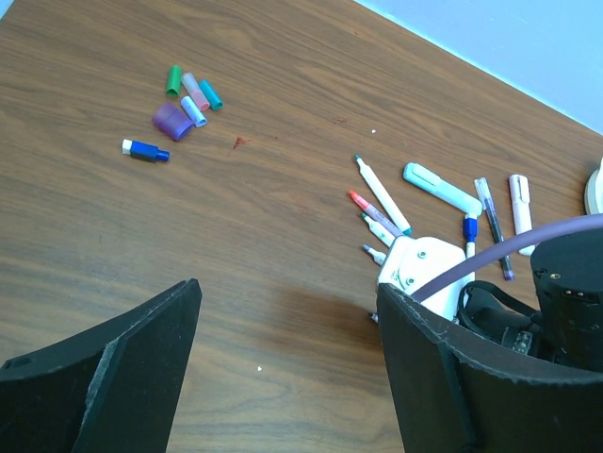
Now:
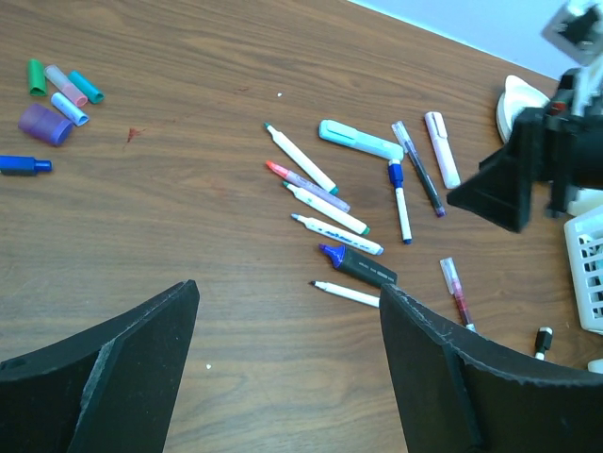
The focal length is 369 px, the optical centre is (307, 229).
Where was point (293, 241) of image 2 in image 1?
[359, 270]
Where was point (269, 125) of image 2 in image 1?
[359, 158]
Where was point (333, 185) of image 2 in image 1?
[407, 226]
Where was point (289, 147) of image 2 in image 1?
[373, 182]
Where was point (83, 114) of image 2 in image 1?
[203, 118]
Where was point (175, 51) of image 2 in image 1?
[290, 76]
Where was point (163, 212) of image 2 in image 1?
[250, 217]
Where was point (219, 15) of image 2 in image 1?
[333, 51]
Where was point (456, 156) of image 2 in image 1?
[535, 223]
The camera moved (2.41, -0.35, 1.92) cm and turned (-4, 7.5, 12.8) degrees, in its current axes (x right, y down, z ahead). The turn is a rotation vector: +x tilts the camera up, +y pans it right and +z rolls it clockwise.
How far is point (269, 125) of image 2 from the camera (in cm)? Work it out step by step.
Same point in image 1: (359, 158)
Lens distortion: small
With the camera's turn undone = (359, 158) rotated by (4, -7.5, -12.8) degrees = (291, 127)
Shift in x = 291 - 269 = 22 px
Pixels from centre = 291 - 307 = -16 px
Depth = (focal length * move right - pixels from centre * move ahead) / shift = (369 * 2.41 - (-16) * 1.92) / 22 = (889.29 - (-30.72)) / 22 = 920.01 / 22 = 41.8 cm
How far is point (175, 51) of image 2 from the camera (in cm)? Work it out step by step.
Same point in image 1: (290, 76)
Lens distortion: small
With the camera's turn undone = (290, 76) rotated by (4, -7.5, -12.8) degrees = (202, 55)
Shift in x = 202 - 175 = 27 px
Pixels from centre = 202 - 307 = -105 px
Depth = (focal length * move right - pixels from centre * move ahead) / shift = (369 * 2.41 - (-105) * 1.92) / 27 = (889.29 - (-201.6)) / 27 = 1090.89 / 27 = 40.4 cm
